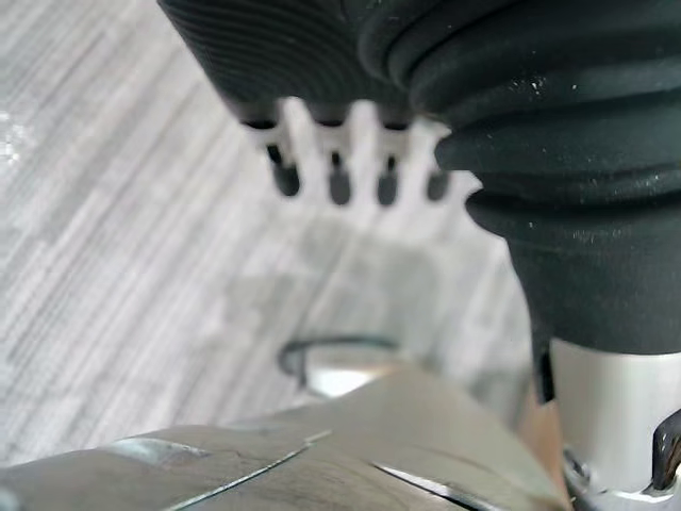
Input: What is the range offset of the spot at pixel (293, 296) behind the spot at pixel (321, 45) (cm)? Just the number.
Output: 44
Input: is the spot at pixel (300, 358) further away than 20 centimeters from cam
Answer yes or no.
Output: Yes
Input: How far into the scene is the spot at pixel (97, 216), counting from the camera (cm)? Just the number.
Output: 49
